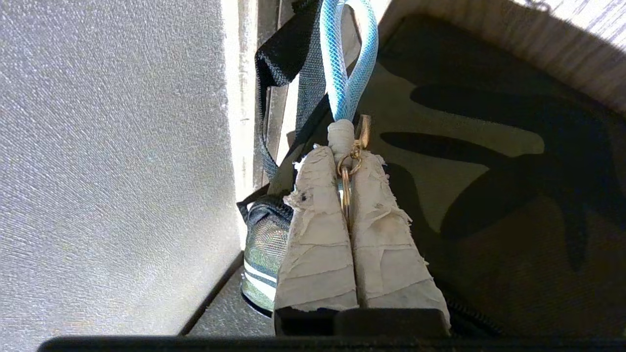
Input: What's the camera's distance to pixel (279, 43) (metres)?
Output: 0.176
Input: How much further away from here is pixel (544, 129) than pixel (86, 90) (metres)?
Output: 0.032
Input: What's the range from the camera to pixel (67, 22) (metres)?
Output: 0.122
